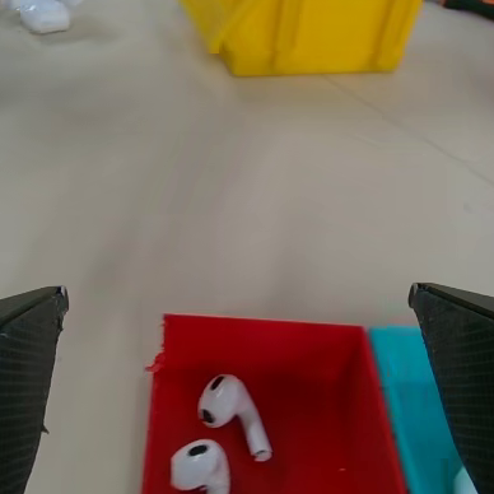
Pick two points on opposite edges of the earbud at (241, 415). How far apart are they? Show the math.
True span ≈ 2.6 cm
Opposite edges: (205, 389), (265, 432)
Span in pixels = √((265 - 205)² + (432 - 389)²) = 74 px
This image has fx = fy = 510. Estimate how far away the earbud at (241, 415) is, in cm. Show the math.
Distance from the camera = focal length · true span / span in pixels = 510 · 2.6 / 74 = 17.9 cm
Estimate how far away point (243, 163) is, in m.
0.310
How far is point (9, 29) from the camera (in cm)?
41.5
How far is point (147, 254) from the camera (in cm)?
24.7
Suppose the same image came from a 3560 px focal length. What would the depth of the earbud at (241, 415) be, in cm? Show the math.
Distance from the camera = focal length · true span / span in pixels = 3560 · 2.6 / 74 = 125.1 cm
